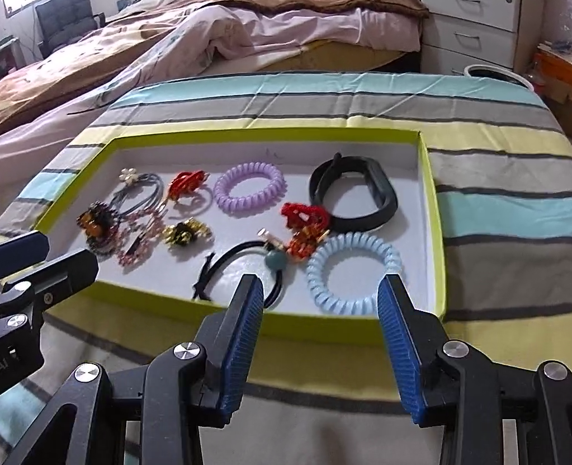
[request] 0.1 metres: is point (135, 232) farther than that from the camera? (Y/N)
[reply] Y.
[request] 0.4 metres: is point (247, 132) farther than that from the camera? (Y/N)
[reply] N.
[request] 0.077 metres: is point (167, 338) farther than that from the camera? (Y/N)
[reply] Y.
[request] 0.38 metres: is point (523, 214) farther than that from the camera? (Y/N)
[reply] N.
